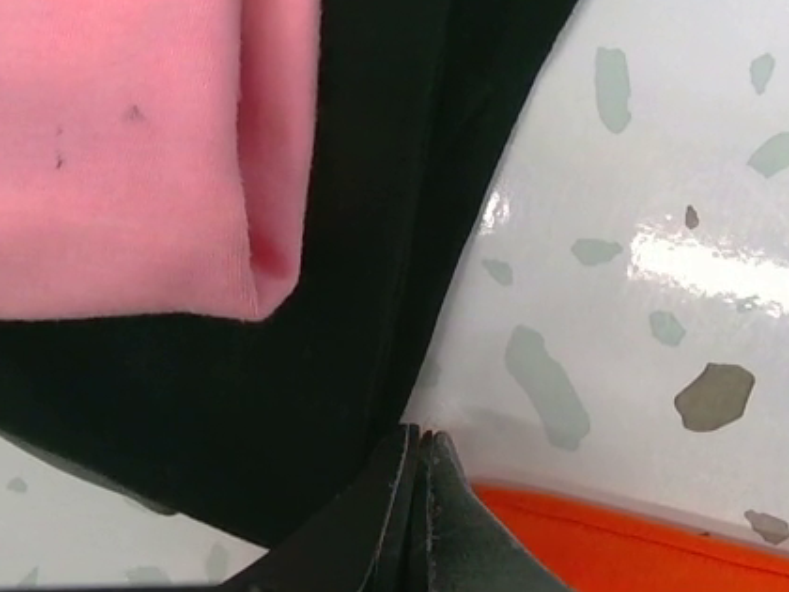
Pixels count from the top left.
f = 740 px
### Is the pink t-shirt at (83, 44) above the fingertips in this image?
yes

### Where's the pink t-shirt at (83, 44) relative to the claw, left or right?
left

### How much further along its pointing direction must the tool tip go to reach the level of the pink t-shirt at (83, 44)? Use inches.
1.2 inches

